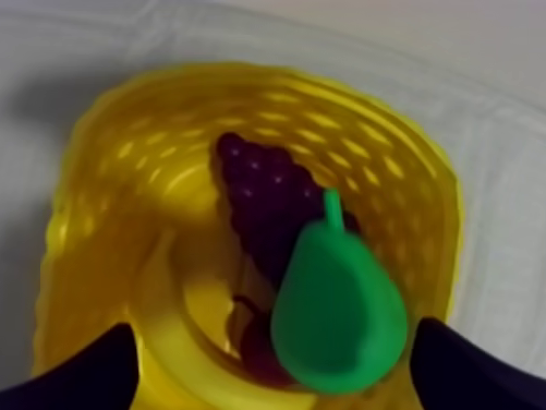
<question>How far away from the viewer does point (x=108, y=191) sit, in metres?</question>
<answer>Close to 0.217 metres.</answer>
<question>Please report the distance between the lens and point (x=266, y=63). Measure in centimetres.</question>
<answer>Estimated at 30.4 centimetres.</answer>
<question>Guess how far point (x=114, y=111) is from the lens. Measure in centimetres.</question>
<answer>That's 19.7 centimetres.</answer>
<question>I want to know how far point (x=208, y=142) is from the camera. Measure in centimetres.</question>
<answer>Approximately 25.4 centimetres.</answer>
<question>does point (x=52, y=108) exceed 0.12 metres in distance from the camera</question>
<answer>yes</answer>
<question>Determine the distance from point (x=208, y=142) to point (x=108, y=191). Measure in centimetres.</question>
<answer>That's roughly 6.9 centimetres.</answer>
